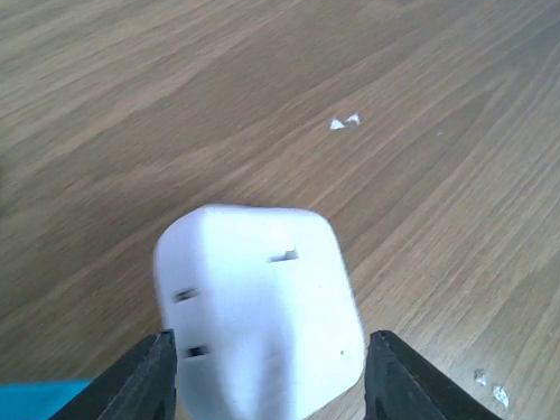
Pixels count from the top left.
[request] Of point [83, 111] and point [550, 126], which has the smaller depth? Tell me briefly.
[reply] Point [83, 111], by the look of it.
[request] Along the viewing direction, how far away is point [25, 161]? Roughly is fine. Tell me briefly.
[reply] Roughly 13 centimetres from the viewpoint.
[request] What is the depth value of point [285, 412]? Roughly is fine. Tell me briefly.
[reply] 10 centimetres.
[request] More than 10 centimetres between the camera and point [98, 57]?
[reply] yes
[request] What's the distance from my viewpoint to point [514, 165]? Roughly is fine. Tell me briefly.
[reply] 21 centimetres or so.
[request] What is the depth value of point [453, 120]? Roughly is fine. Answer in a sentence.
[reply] Point [453, 120] sits about 21 centimetres away.
